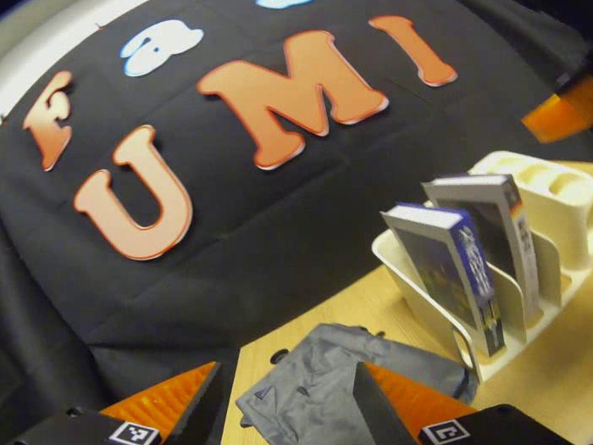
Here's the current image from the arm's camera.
Input: What's the camera's distance to the grey schoolbag at 326,403?
(A) 86.5 centimetres
(B) 138.9 centimetres
(C) 33.6 centimetres
(D) 53.9 centimetres
Output: (C)
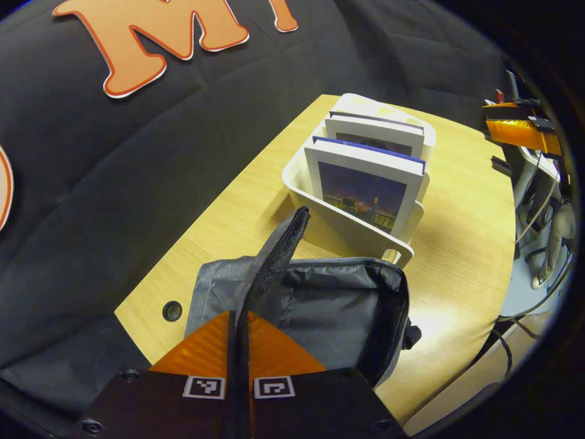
Input: What's the camera's distance to the white bookshelf at 340,228?
(A) 33.8 centimetres
(B) 18.4 centimetres
(C) 62.0 centimetres
(D) 10.0 centimetres
Output: (A)
